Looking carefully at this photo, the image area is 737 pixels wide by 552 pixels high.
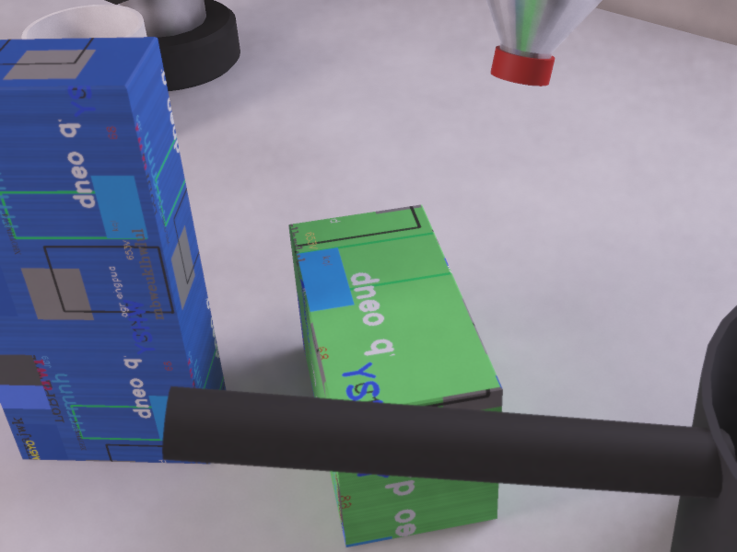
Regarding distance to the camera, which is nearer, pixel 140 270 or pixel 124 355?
pixel 140 270

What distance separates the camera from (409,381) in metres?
0.356

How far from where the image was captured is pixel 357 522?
379 millimetres

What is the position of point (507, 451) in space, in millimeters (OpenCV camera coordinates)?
(41, 52, 288)

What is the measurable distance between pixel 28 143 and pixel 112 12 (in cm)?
35.4

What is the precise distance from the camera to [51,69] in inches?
12.98

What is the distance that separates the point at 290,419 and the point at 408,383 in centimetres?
8.1

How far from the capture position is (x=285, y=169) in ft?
2.049

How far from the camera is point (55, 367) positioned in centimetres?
39.8

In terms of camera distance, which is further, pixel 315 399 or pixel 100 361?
pixel 100 361

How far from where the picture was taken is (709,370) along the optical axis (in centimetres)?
32.3

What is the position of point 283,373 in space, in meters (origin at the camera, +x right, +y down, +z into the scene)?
(-0.041, 0.047, 0.472)

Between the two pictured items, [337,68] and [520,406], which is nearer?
[520,406]

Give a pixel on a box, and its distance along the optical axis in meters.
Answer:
(394,351), 0.369 meters

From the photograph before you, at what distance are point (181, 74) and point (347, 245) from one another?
0.343m

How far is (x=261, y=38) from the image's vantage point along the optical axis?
792 millimetres

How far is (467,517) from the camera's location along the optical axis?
0.391 meters

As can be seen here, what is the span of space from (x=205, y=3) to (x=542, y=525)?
0.528 m
